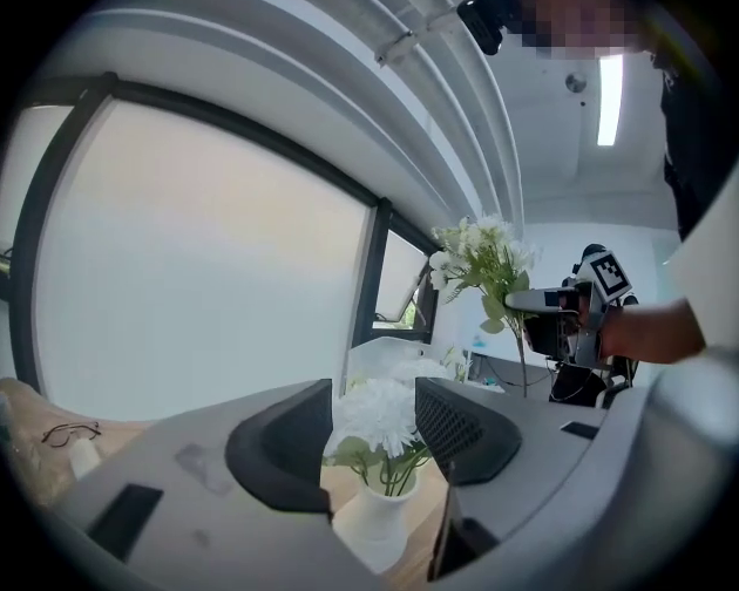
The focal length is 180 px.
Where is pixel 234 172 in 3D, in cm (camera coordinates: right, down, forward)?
(-56.8, -50.9, 54.2)

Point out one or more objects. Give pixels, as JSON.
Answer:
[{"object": "flower heads", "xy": [378, 420]}, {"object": "small white vase", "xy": [373, 515]}]

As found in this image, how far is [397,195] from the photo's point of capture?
3.247ft

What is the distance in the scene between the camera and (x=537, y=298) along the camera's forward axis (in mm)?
177

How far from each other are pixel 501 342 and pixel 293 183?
2.188 metres

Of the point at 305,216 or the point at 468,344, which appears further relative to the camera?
the point at 468,344

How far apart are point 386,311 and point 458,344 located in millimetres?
775

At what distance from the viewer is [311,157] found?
70.8cm

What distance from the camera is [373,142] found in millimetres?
621

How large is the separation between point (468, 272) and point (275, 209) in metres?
0.812

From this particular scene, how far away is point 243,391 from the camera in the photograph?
2.172 feet

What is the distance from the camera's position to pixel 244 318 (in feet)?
2.173

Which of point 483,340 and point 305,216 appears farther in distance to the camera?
point 483,340

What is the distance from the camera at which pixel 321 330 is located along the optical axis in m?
0.935

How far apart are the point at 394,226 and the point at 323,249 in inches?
22.32

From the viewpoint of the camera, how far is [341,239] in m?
0.974

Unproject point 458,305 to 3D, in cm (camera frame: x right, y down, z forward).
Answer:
(83.2, 9.6, 155.6)

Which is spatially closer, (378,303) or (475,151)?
(475,151)
